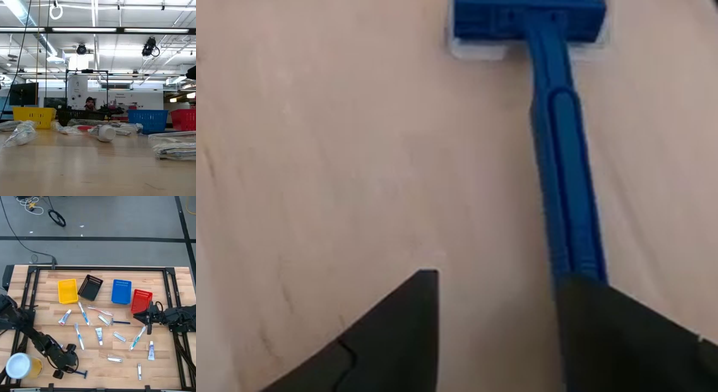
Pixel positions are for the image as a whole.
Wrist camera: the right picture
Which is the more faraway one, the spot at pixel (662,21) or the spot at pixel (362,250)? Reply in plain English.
I think the spot at pixel (662,21).
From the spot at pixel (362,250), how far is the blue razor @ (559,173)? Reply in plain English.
roughly 0.045 m
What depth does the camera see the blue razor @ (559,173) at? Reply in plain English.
Looks like 0.120 m.
